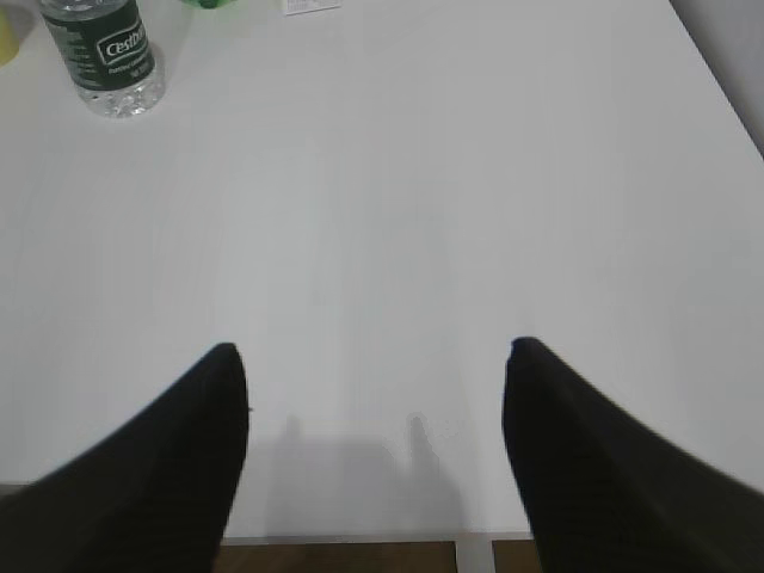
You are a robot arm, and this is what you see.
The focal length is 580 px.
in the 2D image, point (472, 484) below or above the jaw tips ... below
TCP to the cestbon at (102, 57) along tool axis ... 12 inches
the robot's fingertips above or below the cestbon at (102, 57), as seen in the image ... below
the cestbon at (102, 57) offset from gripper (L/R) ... 7 inches to the left
